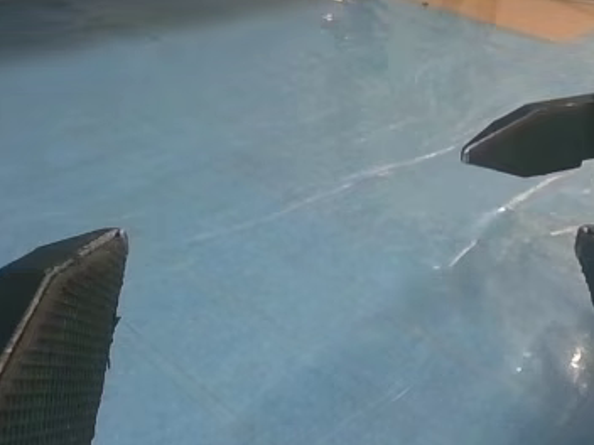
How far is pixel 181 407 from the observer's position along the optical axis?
0.204 meters

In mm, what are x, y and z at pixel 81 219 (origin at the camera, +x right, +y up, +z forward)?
(-95, 1, 290)

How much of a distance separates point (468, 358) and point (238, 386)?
0.083m

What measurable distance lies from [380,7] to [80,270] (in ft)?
2.162

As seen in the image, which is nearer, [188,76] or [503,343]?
[503,343]

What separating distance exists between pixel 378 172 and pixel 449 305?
11.4cm

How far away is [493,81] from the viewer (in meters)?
0.515

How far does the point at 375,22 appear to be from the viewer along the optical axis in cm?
63.2

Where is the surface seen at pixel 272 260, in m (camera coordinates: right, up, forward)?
(-0.010, -0.016, 0.277)

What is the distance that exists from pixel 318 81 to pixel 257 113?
0.078 m

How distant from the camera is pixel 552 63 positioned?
572 mm

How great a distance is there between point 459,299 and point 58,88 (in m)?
0.290

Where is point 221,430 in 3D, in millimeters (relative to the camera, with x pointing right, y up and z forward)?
(-22, -62, 199)

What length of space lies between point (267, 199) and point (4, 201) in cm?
12.1

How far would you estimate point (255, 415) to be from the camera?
205 mm

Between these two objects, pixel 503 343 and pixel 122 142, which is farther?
pixel 122 142

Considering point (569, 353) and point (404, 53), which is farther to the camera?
point (404, 53)

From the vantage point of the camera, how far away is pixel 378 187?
0.344m

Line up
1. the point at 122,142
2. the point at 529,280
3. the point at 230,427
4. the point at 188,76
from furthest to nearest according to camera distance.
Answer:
1. the point at 188,76
2. the point at 122,142
3. the point at 529,280
4. the point at 230,427

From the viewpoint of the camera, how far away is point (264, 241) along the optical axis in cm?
29.0

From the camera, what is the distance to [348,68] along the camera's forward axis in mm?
504

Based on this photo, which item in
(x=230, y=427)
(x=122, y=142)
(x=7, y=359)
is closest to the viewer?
(x=7, y=359)

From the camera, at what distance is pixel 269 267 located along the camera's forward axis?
0.274 metres
